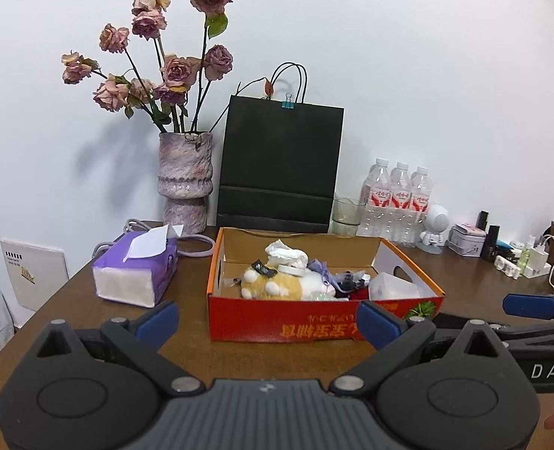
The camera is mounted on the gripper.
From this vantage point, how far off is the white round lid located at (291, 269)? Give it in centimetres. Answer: 38.8 cm
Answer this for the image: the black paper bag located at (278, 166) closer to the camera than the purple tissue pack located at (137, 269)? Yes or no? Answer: no
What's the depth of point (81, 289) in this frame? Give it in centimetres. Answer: 36.3 cm
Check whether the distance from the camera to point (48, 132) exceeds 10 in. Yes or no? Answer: yes
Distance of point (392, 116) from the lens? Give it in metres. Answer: 0.655 m
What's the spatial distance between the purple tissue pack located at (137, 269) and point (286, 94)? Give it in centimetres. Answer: 52.9 cm
